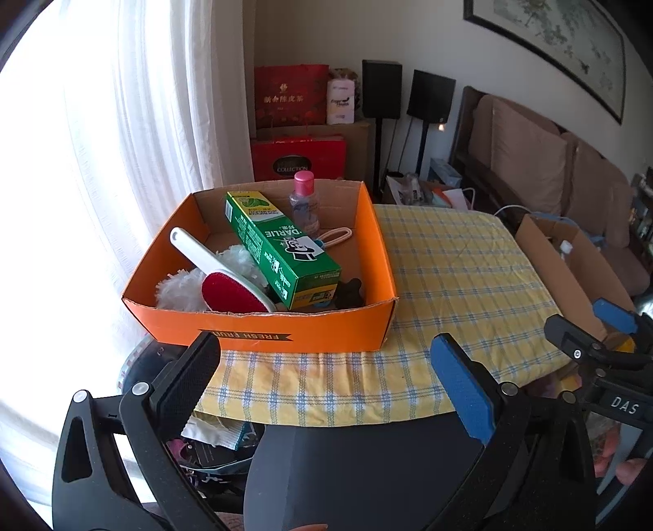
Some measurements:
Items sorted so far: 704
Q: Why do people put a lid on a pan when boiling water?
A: A lid traps heat, so the water boils faster and uses less energy.
Q: If I'm looking through this camera, how far away is the green Darlie toothpaste carton located at (282, 249)? Answer in inches. Digits only.
A: 10.2
Q: Distance from camera: which is greater, pixel (374, 404) or pixel (125, 353)?
A: pixel (125, 353)
Q: how far away is the pink cap located at (304, 181) from the camera in this shot
Answer in inches. Digits only.
A: 12.7
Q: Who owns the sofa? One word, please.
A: Unknown
Q: How much distance separates the camera from the orange cardboard box located at (269, 326)? Answer in inches. Digits only.
A: 8.6
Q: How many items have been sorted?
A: 704 items
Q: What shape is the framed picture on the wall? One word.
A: Rectangular
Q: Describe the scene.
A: An open orange box holding a green carton, a brush and a small clear bottle sits on a table with a yellow checked cloth. Behind it are red packages, black speakers on stands and a brown sofa, with a sheer white curtain on the left. Black gripper arms reach in from the bottom of the view.
